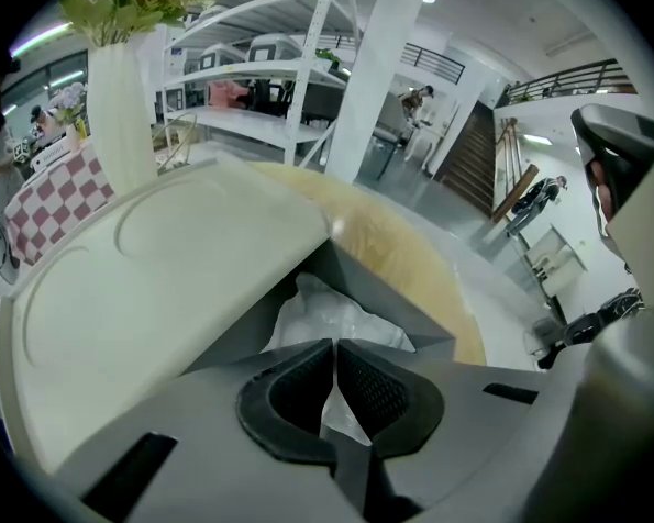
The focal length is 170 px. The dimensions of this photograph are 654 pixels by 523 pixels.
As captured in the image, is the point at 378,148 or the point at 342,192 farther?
the point at 378,148

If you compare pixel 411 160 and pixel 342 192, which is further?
pixel 411 160

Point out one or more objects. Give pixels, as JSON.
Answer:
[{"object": "open box", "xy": [388, 296]}]

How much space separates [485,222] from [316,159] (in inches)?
104.12

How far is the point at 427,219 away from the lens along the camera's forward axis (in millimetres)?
1396

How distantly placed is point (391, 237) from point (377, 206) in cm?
8.1

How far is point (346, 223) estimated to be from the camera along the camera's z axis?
249 mm

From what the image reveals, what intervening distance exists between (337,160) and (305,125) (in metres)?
0.475

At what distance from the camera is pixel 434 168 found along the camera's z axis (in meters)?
2.288

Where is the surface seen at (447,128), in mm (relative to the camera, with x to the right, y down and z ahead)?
(2131, -2364, 2043)

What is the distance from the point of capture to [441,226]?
1.394 metres

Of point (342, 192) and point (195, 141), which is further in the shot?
point (195, 141)

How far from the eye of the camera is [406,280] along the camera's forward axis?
20.8cm

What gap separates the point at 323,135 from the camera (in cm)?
103.2

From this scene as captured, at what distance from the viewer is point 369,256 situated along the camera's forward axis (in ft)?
0.721

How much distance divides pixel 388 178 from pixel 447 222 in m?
0.828

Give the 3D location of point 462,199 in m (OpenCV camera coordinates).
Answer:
(2.246, -1.028, 2.206)

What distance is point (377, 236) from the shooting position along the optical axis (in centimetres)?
24.6
